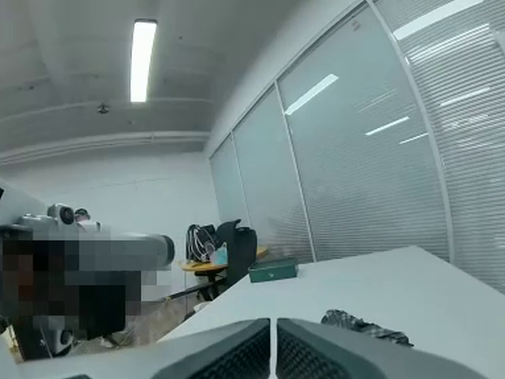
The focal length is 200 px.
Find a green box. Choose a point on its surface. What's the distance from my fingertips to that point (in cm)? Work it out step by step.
Where the fingertips would meet: at (265, 307), depth ≈ 10.7 cm
Green box: at (278, 268), depth ≈ 93.1 cm
Forward = object depth - fingertip depth = 93.1 - 10.7 = 82.4 cm
Right of the fingertips ≈ 1.3 cm
Down from the fingertips ≈ 21.1 cm
Straight-line distance = √(forward² + right² + down²) = √(82.4² + 1.3² + 21.1²) = 85.1 cm
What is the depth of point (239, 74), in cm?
207.8
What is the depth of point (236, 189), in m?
2.553
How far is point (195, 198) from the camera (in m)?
2.999
